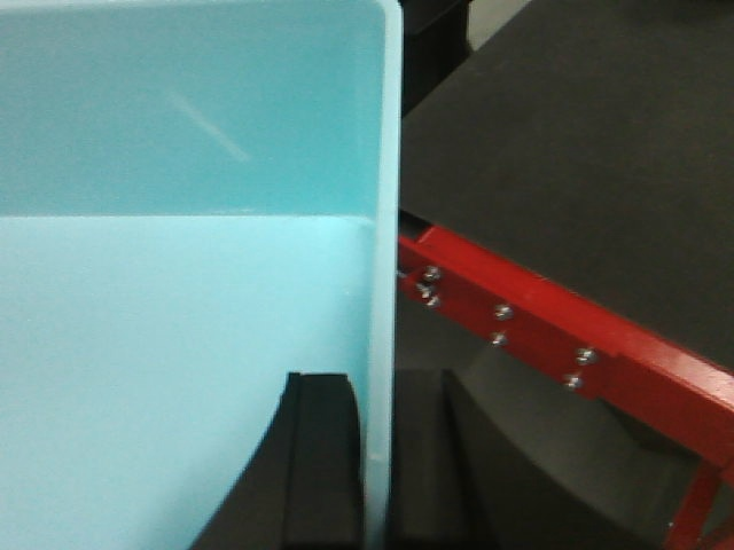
the spot at (x=565, y=291) range from camera - 0.500 meters
depth of the spot at (x=161, y=460) - 0.193 meters
the spot at (x=593, y=183) depth value - 0.578 meters
